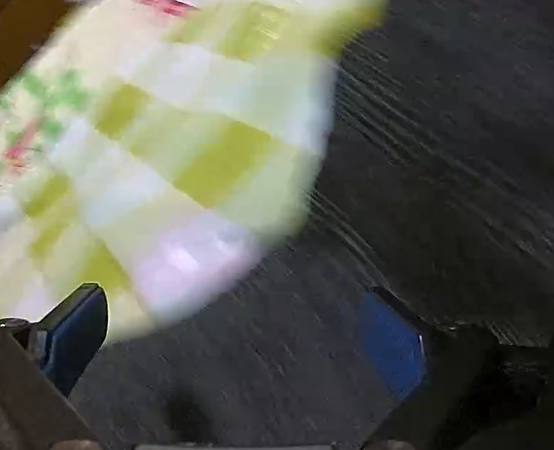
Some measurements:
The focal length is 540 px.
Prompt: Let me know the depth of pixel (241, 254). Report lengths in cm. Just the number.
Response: 23.3

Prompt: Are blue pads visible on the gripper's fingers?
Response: Yes, they are.

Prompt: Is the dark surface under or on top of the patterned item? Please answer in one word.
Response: Under

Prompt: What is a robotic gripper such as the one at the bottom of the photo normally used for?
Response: It is normally used for grasping and moving objects.

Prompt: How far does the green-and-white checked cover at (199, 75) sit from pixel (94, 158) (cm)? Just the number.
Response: 12.5

